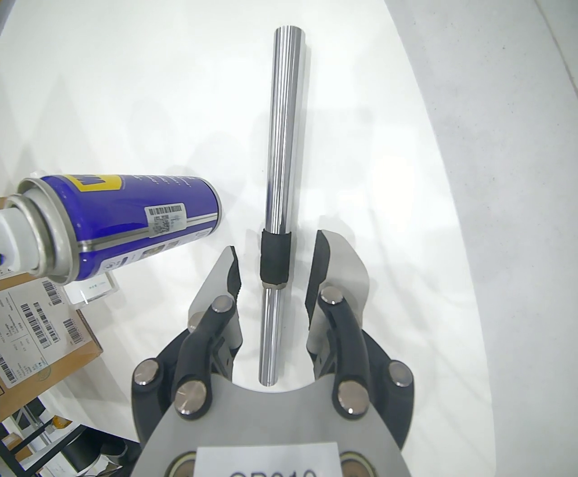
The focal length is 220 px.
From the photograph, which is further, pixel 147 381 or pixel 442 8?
pixel 442 8

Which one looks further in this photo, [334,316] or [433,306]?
[433,306]

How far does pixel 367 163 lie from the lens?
0.12 meters

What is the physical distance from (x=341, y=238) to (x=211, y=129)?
0.11m

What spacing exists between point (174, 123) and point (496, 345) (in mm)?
244

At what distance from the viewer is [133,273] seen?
8.22 inches

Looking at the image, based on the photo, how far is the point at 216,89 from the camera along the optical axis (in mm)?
133

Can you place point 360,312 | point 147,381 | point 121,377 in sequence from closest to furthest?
point 147,381 < point 360,312 < point 121,377

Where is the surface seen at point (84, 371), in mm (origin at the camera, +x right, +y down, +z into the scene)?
(-313, 212, 322)

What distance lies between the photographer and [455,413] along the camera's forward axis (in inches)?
5.33

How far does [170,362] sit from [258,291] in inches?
3.76

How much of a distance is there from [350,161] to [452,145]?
0.159 feet

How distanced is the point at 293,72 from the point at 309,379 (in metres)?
0.21

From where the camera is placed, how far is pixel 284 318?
0.16 metres

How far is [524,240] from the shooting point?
0.330 feet

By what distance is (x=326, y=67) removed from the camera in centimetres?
11.0

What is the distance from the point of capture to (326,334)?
0.08 m

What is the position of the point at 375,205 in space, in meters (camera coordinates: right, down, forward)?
(0.050, -0.016, 0.121)

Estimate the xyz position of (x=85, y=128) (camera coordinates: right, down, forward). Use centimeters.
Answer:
(-17.4, -9.3, 18.1)

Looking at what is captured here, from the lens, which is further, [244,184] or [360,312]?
[244,184]

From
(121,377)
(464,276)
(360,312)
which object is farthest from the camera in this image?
(121,377)

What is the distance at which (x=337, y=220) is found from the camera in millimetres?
130

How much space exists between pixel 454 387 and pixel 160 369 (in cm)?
16.9
